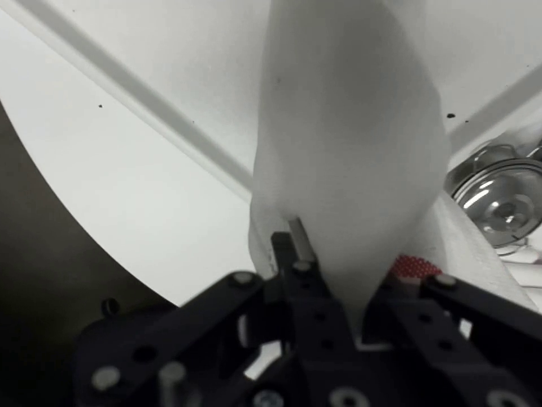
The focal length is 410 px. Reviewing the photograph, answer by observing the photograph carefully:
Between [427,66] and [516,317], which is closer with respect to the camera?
[516,317]

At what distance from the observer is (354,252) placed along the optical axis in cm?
13.2

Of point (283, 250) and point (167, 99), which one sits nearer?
point (283, 250)

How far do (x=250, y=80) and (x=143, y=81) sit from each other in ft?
0.30

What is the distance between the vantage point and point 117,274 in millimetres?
1557

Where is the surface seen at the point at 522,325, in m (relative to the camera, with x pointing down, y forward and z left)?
(0.031, 0.110, -0.063)

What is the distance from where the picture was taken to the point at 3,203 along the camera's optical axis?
4.295 ft

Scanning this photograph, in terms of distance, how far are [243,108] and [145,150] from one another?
0.333 feet

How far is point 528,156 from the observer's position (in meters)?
0.42

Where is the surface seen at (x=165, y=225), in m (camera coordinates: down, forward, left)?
(0.023, 0.438, 0.114)

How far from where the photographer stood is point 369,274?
0.13 metres

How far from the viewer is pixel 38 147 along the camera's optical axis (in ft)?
1.23

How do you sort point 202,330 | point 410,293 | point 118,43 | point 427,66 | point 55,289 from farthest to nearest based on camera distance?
point 55,289 → point 427,66 → point 118,43 → point 410,293 → point 202,330

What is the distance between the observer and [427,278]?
12.9 cm

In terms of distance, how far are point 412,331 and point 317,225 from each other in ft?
0.18

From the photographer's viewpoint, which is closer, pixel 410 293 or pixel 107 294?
pixel 410 293

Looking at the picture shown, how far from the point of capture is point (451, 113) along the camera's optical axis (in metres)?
0.40

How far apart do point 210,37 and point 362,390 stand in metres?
0.32

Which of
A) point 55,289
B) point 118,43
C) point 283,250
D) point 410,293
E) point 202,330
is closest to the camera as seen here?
point 202,330

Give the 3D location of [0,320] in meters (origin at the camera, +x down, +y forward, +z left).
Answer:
(0.482, 1.618, 1.112)

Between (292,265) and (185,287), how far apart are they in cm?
38.9

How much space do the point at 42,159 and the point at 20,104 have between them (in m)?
0.06

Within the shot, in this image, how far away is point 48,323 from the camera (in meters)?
1.67
